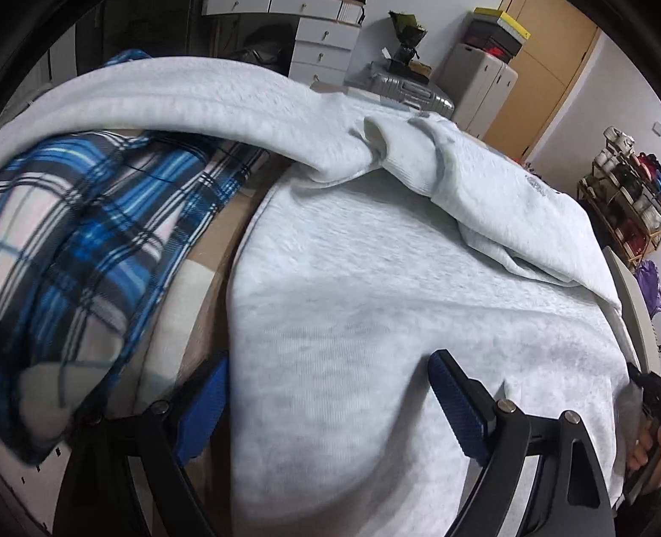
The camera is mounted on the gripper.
**Estimate the distance between the camera and pixel (394,266).
A) 652 mm
B) 1337 mm
C) 155 mm
D) 318 mm**
C

**Range to pixel (473,221)?
A) 110 mm
B) 258 mm
C) 72 mm
D) 168 mm**
D

**What distance separates pixel (373,231) from the grey sweatshirt at (375,291)?
A) 19 mm
B) 73 mm
C) 29 mm
D) 46 mm**
D

**Which one's further back, pixel (304,176) or pixel (179,461)?
A) pixel (179,461)
B) pixel (304,176)**
B

**distance camera the grey sweatshirt at (375,291)
A) 75 mm
B) 41 mm
C) 137 mm**
C

**Estimate the distance between the camera and pixel (535,404).
A) 111 mm
B) 934 mm
C) 225 mm
D) 459 mm**
A

**Estimate the depth separation of pixel (373,231) relative to pixel (364,277). [millimeters] A rough figure will do.**
24 mm.

